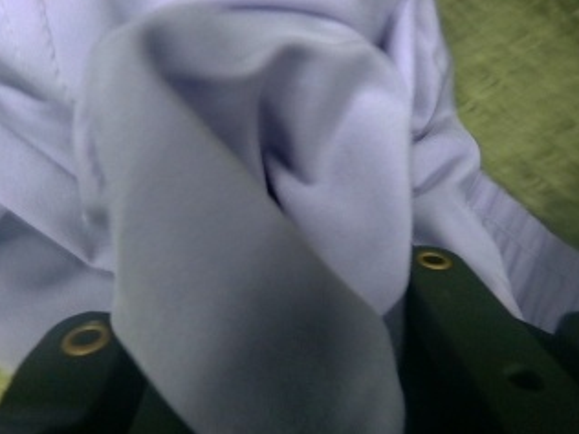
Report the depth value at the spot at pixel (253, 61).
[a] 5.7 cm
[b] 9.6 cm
[b]

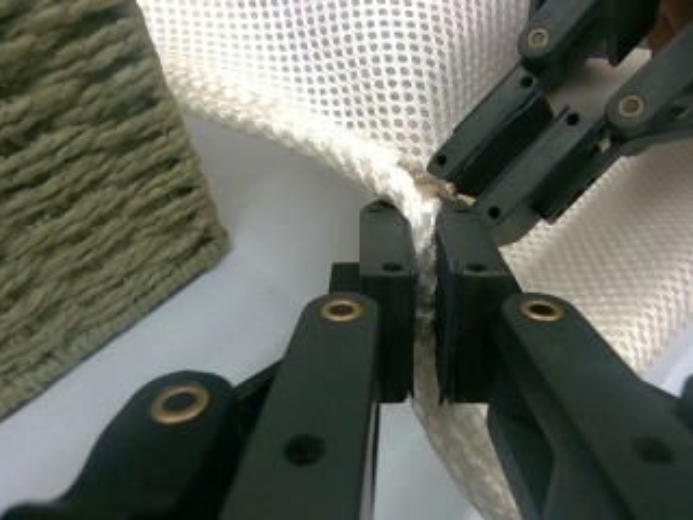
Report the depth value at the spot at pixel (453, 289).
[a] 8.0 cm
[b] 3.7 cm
[a]

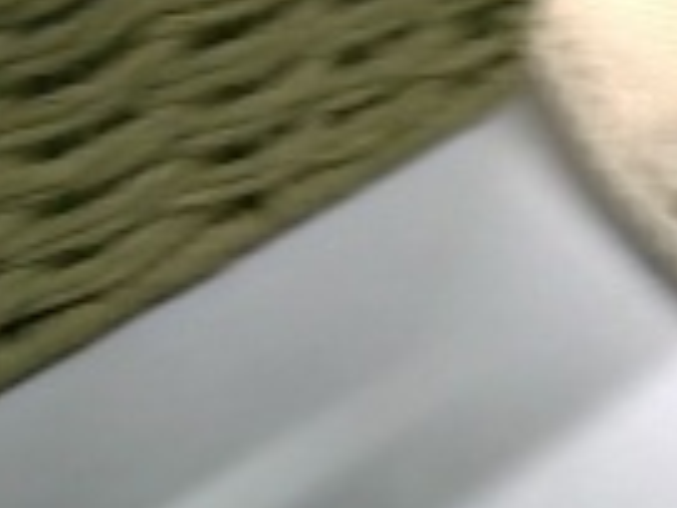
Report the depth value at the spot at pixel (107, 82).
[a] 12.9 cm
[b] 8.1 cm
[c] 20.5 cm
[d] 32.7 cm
[a]

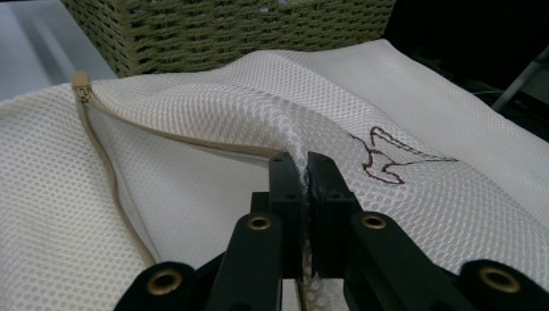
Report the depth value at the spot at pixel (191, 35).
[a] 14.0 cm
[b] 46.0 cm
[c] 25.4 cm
[c]

